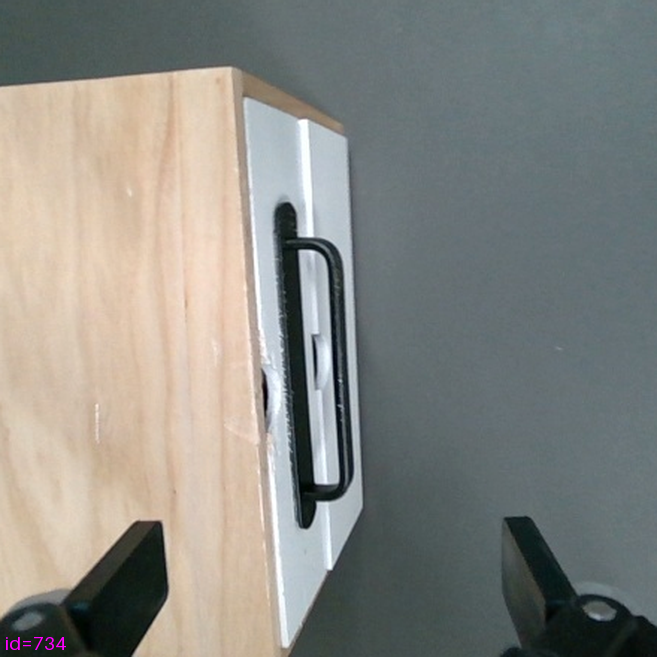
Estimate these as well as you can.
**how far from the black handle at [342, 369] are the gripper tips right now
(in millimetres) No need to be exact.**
~204 millimeters

